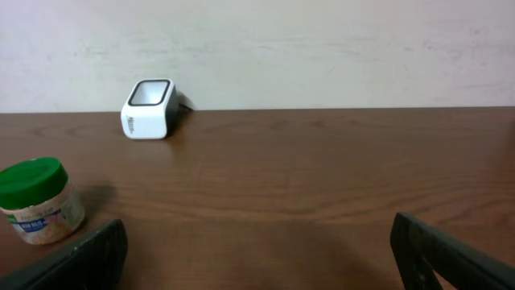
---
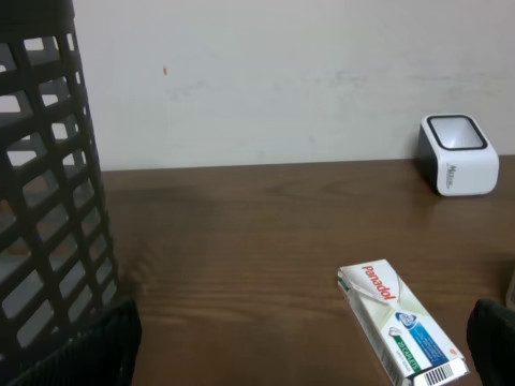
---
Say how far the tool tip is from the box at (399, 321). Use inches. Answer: 8.3 inches
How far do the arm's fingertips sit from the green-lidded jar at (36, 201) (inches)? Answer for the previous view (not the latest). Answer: 11.5 inches
